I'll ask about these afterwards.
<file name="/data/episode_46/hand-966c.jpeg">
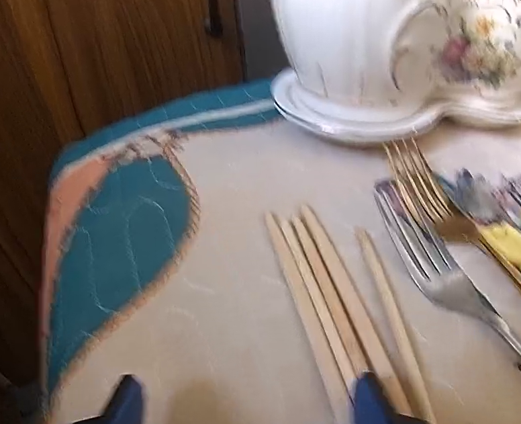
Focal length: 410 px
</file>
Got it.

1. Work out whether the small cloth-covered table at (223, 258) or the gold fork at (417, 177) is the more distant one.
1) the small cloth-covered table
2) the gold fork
2
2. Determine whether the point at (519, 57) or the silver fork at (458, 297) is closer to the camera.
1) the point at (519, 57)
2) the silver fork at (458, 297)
2
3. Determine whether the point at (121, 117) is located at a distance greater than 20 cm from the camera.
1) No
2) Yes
2
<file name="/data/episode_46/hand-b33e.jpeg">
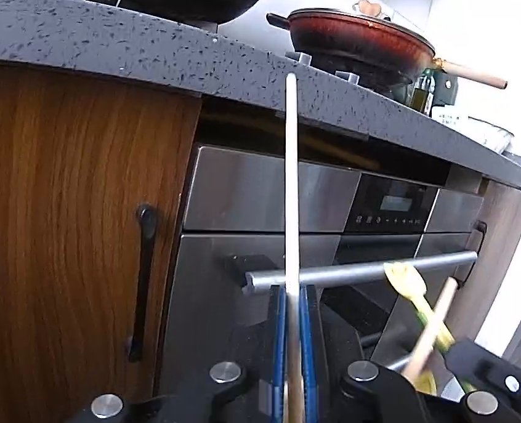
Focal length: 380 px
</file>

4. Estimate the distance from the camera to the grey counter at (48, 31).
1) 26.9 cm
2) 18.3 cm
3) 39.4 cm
2
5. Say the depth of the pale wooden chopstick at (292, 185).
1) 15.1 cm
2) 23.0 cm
1
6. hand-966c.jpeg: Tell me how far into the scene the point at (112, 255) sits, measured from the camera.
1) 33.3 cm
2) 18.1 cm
2
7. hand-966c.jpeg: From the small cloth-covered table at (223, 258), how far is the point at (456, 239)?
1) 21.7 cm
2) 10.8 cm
2
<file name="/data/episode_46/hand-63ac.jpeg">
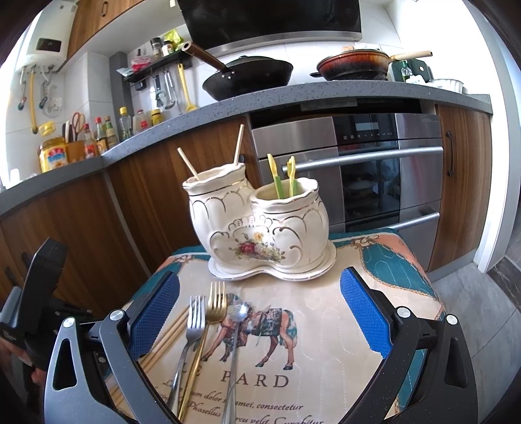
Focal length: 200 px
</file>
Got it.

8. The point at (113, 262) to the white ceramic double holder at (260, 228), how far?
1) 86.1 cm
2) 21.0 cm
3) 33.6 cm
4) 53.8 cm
4
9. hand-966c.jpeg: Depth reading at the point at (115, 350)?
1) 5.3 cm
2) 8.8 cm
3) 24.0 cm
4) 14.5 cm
4
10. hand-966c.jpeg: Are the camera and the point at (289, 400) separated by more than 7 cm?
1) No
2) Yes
2
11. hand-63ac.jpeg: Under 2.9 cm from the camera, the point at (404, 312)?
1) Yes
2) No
2
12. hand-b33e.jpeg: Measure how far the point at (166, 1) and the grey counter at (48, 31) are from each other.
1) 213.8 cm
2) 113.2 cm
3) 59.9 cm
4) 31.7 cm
4
